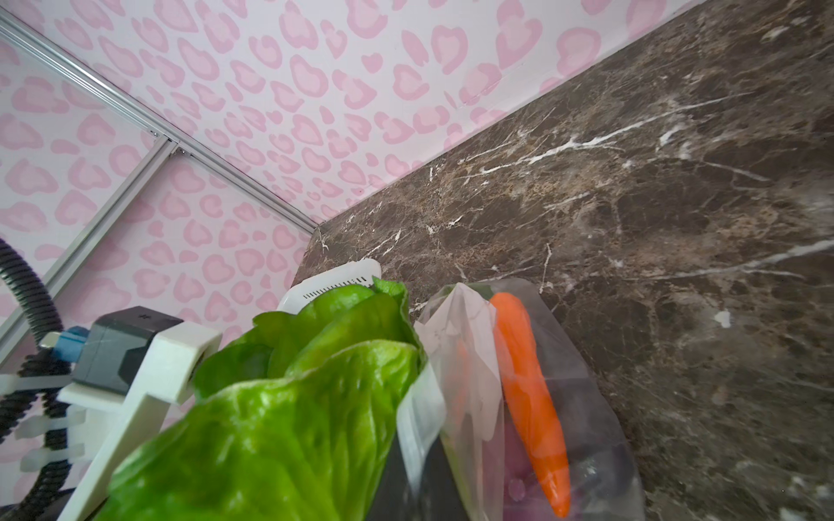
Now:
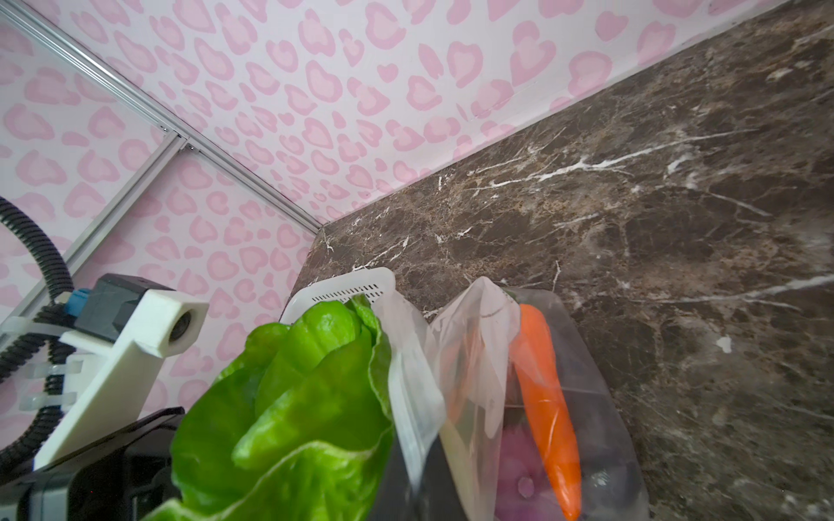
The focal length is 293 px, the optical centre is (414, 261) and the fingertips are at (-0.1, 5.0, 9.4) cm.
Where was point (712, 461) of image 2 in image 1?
[712, 443]
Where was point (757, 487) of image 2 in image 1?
[761, 469]
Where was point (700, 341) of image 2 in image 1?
[697, 317]
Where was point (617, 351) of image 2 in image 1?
[610, 333]
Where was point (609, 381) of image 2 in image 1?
[601, 366]
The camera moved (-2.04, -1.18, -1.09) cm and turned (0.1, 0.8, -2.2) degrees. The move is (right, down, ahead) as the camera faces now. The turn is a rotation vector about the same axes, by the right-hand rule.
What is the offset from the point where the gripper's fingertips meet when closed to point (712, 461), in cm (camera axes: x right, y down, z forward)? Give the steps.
In image 1: (712, 443)
Lens distortion: small
With the camera's turn undone = (712, 443) rotated by (-0.1, -0.8, 2.2) degrees = (697, 452)
Disparity in x = 697 - 712 = -15 px
Pixels from centre = 697 - 414 = 283 px
Depth = (focal length * move right - pixels from centre * move ahead) / disparity = (293 * (-2.04) - 283 * (-1.09)) / (-15) = (-597.72 - (-308.47)) / (-15) = -289.25 / (-15) = 19.3 cm
Right of the camera ≈ 19.8 cm
Down from the camera ≈ 12.4 cm
From the fingertips = (right, down, depth) - fingertips = (19.8, 12.4, 19.3) - (-0.1, 5.0, 9.4) = (19.9, 7.4, 9.9) cm
Between the fingers? no
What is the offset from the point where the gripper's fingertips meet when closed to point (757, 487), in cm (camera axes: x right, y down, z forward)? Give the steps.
In image 1: (761, 469)
Lens distortion: small, but non-square pixels can throw off triangulation
Depth by eye ≈ 17.5 cm
Right of the camera ≈ 20.6 cm
Down from the camera ≈ 12.7 cm
From the fingertips = (right, down, depth) - fingertips = (20.6, 12.7, 17.5) - (-0.1, 5.0, 9.4) = (20.7, 7.7, 8.1) cm
Between the fingers? no
